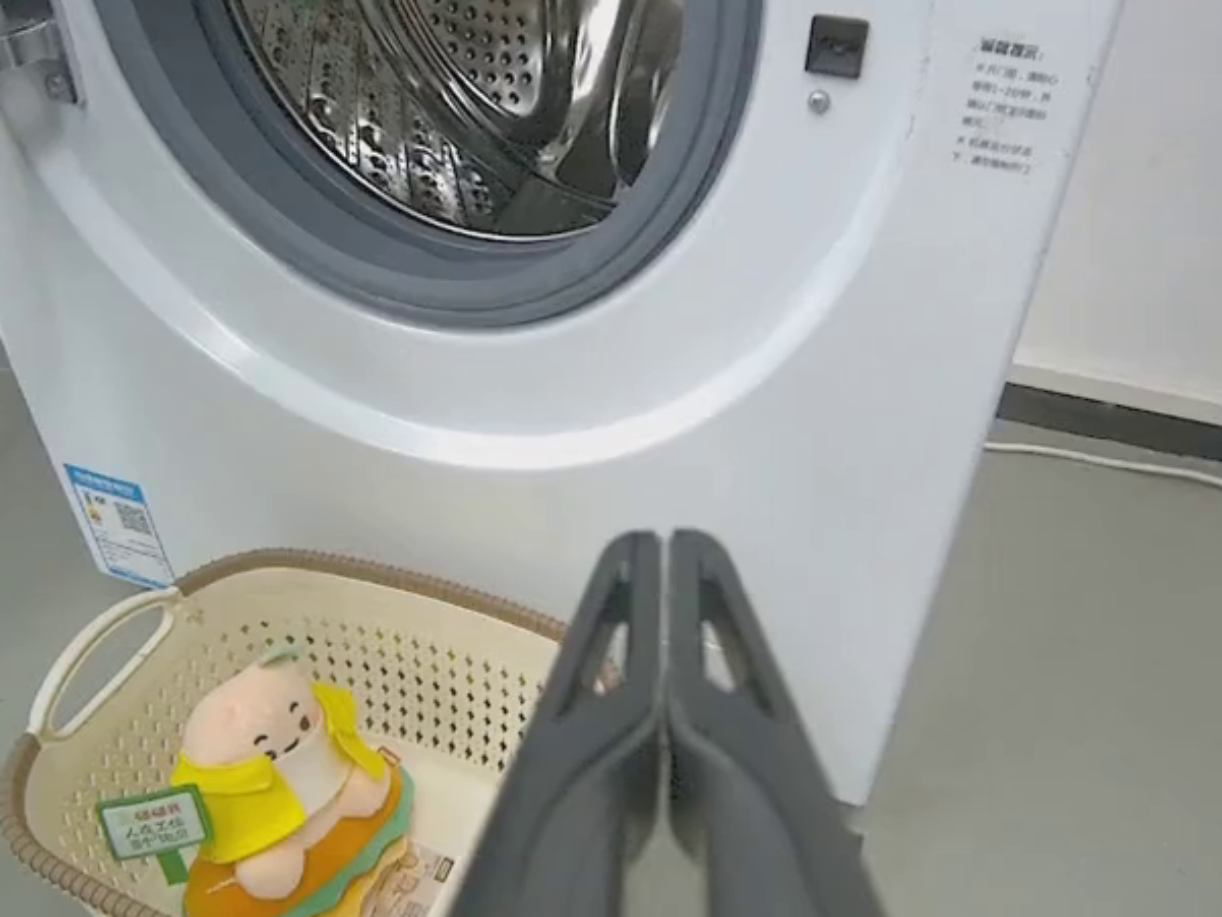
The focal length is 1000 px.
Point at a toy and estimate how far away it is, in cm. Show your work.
Pixel: (306, 793)
Opposite edges: (181, 747), (381, 871)
Span in the image = √((381 − 181)² + (871 − 747)²) = 235 px
True span ≈ 13.7 cm
Distance from the camera = focal length × true span / span in the image = 1000 × 13.7 / 235 = 58.3 cm
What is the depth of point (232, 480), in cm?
65.2
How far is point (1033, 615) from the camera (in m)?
0.831
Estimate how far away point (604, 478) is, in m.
0.543
